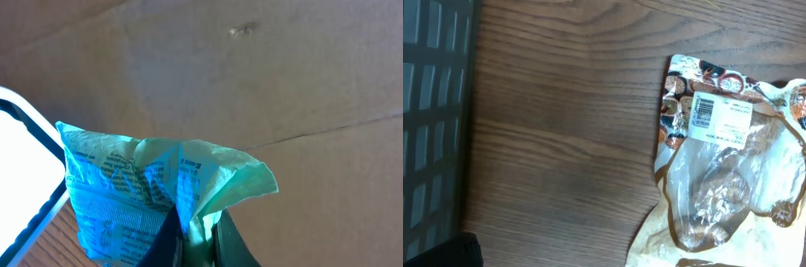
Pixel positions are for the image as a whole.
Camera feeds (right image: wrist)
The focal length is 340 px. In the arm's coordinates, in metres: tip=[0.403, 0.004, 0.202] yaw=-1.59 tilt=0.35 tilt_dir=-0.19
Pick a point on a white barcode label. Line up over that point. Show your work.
White barcode label: at (719, 119)
Where the gripper would land: (638, 146)
Offset right in the image ≈ 0.064 m
Offset up in the image ≈ 0.027 m
Image right, in the arm's axes = (cos(yaw), sin(yaw)) = (cos(-1.59), sin(-1.59)) = (-0.019, -1.000)
Image up, in the arm's axes = (-sin(yaw), cos(yaw)) = (1.000, -0.019)
Move = offset right × image right + offset up × image up = 0.064 × (-0.019, -1.000) + 0.027 × (1.000, -0.019) = (0.026, -0.065) m
New position = tip + move = (0.403, 0.004) + (0.026, -0.065) = (0.429, -0.061) m
Distance to move = √(0.026² + (-0.065)²) = 0.070 m
Lined up to begin with (within 0.02 m)? 0.070 ≥ 0.02, so no
